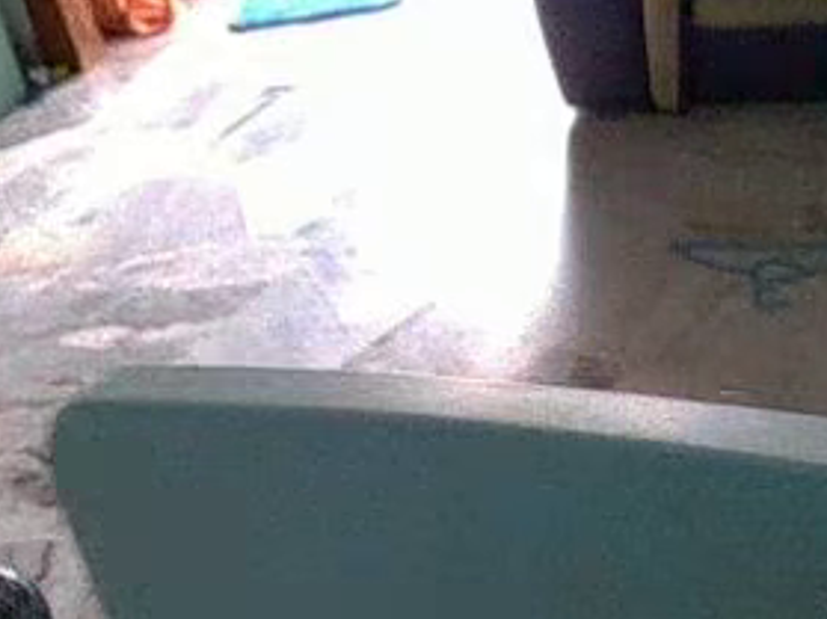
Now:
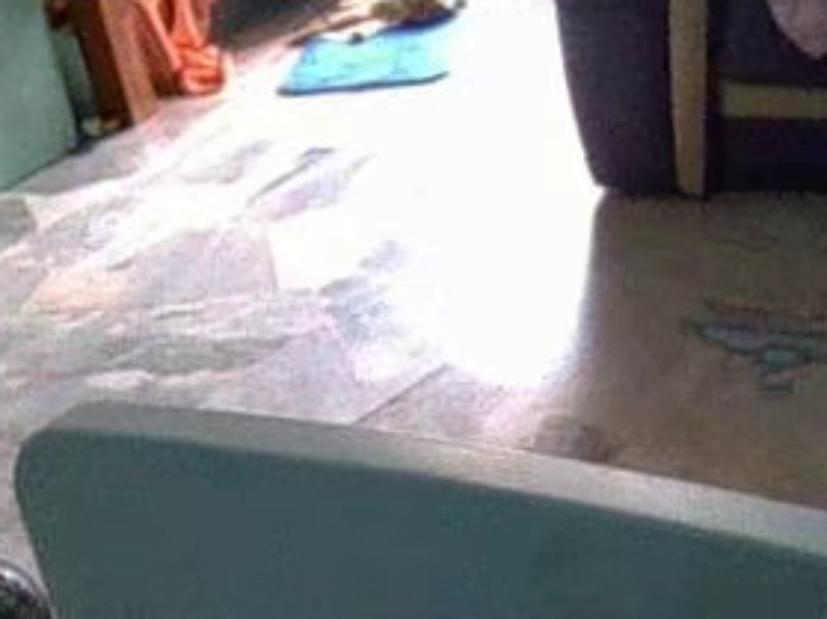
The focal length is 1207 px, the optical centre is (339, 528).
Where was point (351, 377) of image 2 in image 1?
[334, 321]
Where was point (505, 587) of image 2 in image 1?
[611, 543]
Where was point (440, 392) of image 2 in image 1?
[427, 330]
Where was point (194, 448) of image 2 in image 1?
[251, 412]
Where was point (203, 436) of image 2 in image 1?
[260, 398]
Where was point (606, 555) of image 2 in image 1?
[728, 502]
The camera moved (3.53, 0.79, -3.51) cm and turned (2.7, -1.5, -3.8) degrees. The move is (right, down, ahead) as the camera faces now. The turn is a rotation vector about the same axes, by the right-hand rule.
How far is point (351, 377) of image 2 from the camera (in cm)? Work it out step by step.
Match in image 1: (334, 321)
Lens distortion: small
With the camera's turn undone = (334, 321) rotated by (-2.7, 1.5, 3.8) degrees = (377, 380)
Shift in x = 377 - 351 = 26 px
Pixels from centre = 377 - 339 = 38 px
Depth = (focal length · move right - pixels from centre · move ahead) / shift = (1207 · 3.53 - 38 · (-3.51)) / 26 = (4260.71 - (-133.38)) / 26 = 4394.09 / 26 = 169.0 cm
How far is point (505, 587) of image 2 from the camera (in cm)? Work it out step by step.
Match in image 1: (611, 543)
Lens distortion: small
With the camera's turn undone = (611, 543) rotated by (-2.7, 1.5, 3.8) degrees = (641, 619)
Shift in x = 641 - 505 = 136 px
Pixels from centre = 641 - 339 = 302 px
Depth = (focal length · move right - pixels from centre · move ahead) / shift = (1207 · 3.53 - 302 · (-3.51)) / 136 = (4260.71 - (-1060.02)) / 136 = 5320.73 / 136 = 39.1 cm
